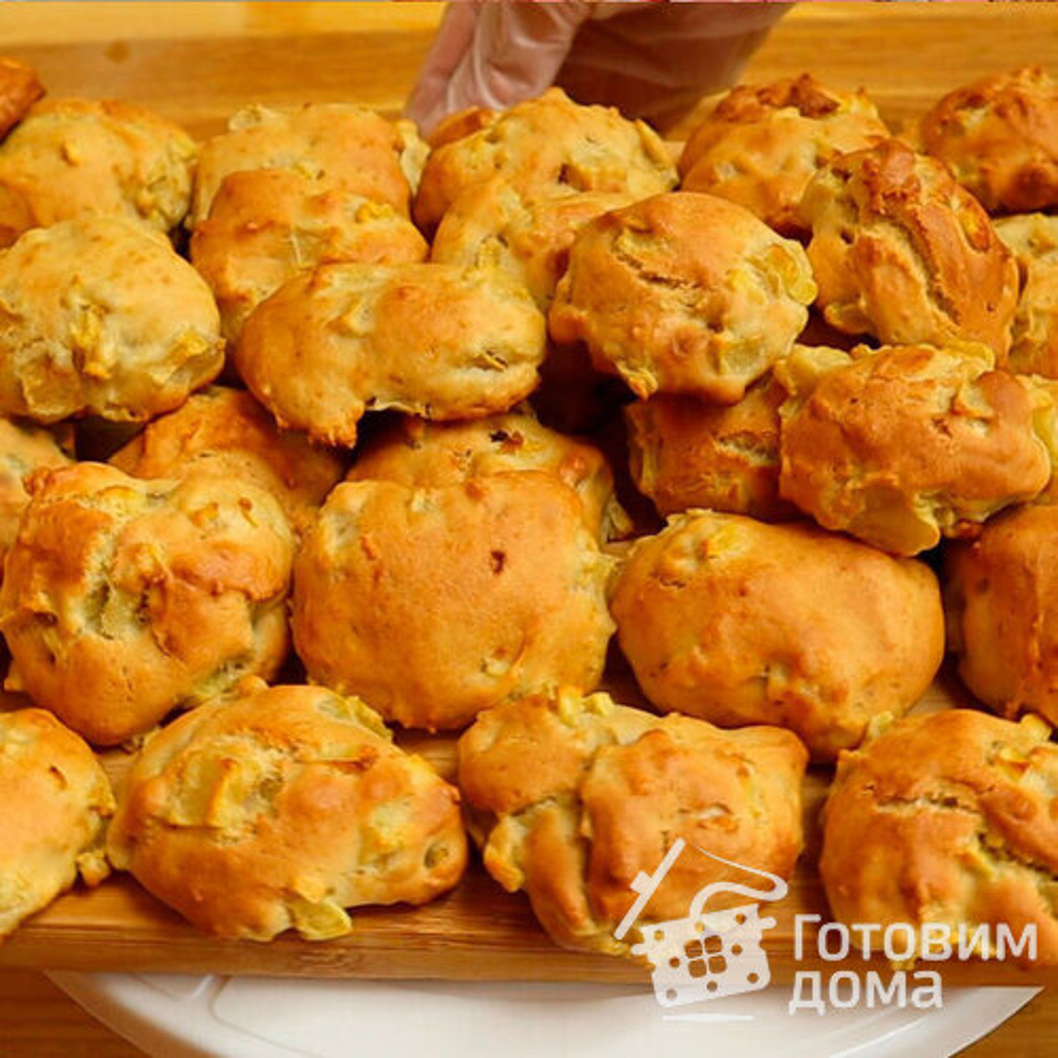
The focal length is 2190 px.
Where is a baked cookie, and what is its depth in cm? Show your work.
Location: (286, 815)
Edges: (117, 811), (460, 824)
Size in pixels = √((460 - 117)² + (824 - 811)²) = 343 px
True size ≈ 6.4 cm
Distance = focal length · true size / size in pixels = 2190 · 6.4 / 343 = 40.9 cm
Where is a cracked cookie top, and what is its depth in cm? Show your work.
Location: (684, 295)
Edges: (557, 290), (811, 301)
Size in pixels = √((811 - 557)² + (301 - 290)²) = 254 px
True size ≈ 5.2 cm
Distance = focal length · true size / size in pixels = 2190 · 5.2 / 254 = 44.8 cm
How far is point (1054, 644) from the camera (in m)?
0.424
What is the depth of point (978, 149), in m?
0.505
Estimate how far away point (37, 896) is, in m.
0.411
